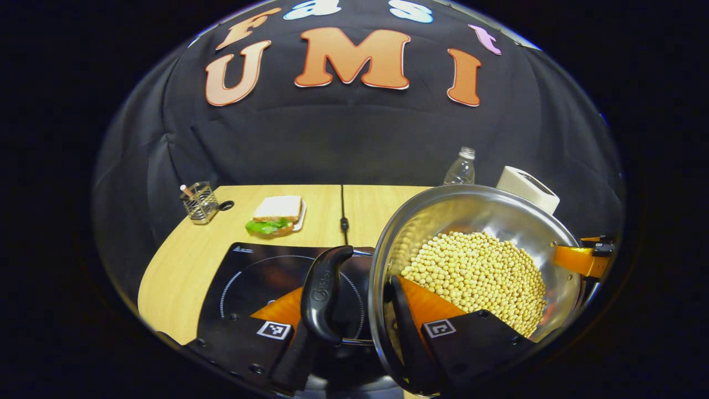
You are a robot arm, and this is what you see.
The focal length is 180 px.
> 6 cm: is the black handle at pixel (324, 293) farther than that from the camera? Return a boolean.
true
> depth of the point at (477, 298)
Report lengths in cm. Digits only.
12.8
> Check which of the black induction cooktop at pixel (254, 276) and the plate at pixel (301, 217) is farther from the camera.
plate
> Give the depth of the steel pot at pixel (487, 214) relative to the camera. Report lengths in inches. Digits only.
7.7
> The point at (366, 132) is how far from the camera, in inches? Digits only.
20.7
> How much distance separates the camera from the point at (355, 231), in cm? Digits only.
38.8
